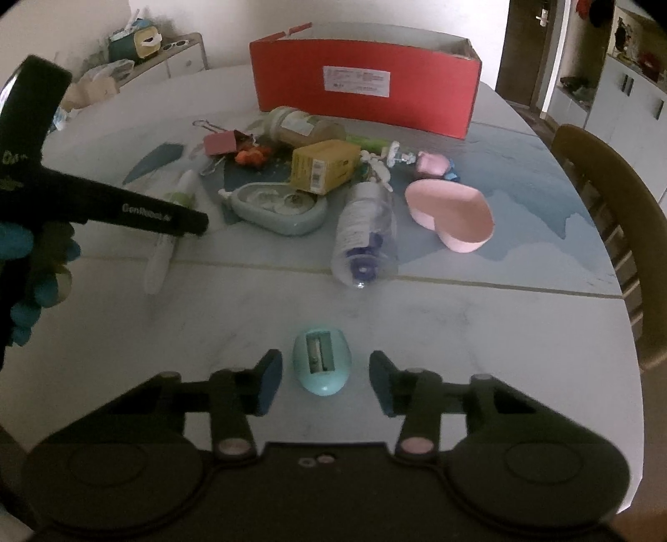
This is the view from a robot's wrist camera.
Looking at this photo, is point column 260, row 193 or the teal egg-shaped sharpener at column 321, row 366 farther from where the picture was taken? Point column 260, row 193.
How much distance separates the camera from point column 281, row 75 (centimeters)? 31.5 centimeters.
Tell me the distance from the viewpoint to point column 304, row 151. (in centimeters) 21.1 centimeters.
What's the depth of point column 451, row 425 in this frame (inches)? 5.6 inches.
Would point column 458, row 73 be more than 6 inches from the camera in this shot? Yes.
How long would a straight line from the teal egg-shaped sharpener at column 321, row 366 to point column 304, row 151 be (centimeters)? 15.1 centimeters.
